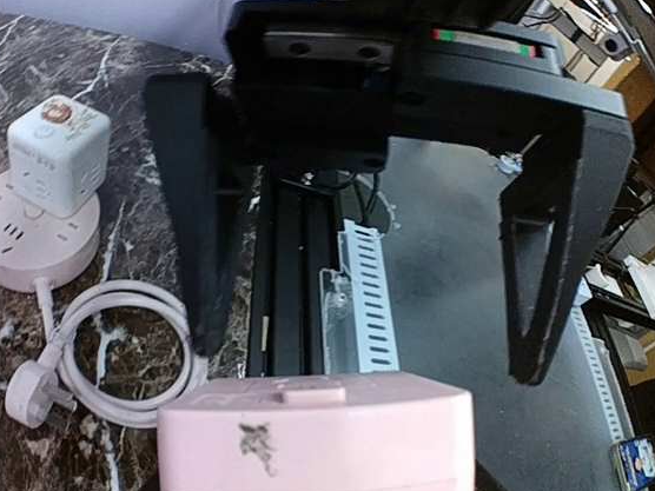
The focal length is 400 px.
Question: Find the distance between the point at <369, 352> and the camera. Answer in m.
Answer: 0.319 m

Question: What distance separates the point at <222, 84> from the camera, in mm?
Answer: 486 mm

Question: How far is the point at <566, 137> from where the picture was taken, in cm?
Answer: 9.9 cm

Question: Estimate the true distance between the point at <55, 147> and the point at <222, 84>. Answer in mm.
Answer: 324 mm

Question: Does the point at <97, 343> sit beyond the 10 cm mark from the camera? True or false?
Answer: True

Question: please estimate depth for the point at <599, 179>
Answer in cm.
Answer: 9.1 cm

